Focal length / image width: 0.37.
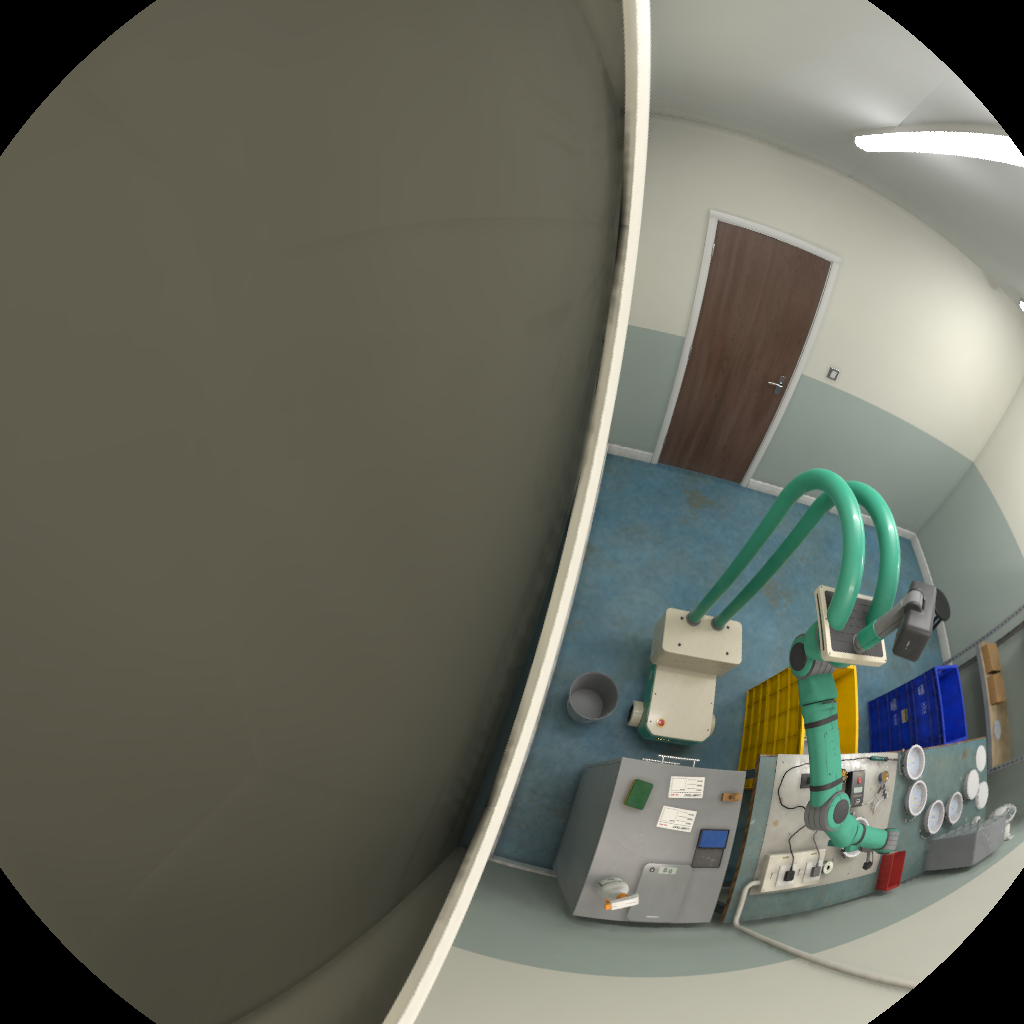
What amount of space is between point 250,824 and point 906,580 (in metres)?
4.335

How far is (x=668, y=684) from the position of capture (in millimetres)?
1642

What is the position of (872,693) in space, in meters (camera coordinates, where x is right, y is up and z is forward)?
(2.545, -1.281, 1.545)

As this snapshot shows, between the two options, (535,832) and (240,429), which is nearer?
(240,429)

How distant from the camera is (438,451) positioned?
0.370 meters

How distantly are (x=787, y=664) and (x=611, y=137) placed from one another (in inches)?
119.96

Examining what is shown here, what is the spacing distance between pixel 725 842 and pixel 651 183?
3.050m

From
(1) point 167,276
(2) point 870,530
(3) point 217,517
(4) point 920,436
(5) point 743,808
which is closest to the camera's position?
(1) point 167,276

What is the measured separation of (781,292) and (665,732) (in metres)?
2.613

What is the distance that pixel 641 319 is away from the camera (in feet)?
7.096

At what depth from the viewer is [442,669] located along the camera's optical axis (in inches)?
21.31

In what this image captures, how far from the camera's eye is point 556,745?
5.453 feet

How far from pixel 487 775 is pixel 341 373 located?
1.957 metres

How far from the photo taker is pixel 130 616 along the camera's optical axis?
9.4cm

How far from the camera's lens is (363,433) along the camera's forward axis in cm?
24.3

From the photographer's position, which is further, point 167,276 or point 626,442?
point 626,442

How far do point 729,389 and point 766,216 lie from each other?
1.270m

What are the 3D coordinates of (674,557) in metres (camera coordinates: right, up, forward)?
(1.112, -0.311, 2.396)

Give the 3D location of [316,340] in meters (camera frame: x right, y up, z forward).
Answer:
(-0.108, 0.095, 0.174)

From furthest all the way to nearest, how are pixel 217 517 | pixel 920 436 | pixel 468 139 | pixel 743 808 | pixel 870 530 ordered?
pixel 870 530 > pixel 920 436 > pixel 743 808 > pixel 468 139 > pixel 217 517

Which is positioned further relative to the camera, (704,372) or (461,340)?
(704,372)

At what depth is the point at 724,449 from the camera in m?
2.663

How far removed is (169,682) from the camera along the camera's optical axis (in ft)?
0.369
